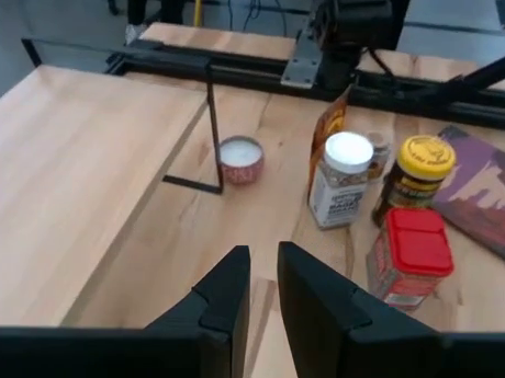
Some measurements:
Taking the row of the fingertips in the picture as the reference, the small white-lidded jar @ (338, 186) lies above it.
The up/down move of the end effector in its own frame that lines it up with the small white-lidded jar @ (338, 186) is 5.1 centimetres down.
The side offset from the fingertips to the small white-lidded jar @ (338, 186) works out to 9.2 centimetres right.
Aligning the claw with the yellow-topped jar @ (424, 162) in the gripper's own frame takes 16.1 centimetres right and 2.1 centimetres down.
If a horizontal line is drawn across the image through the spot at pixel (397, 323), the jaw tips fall above it.
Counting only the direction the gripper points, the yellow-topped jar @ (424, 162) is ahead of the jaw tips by 21.6 centimetres.
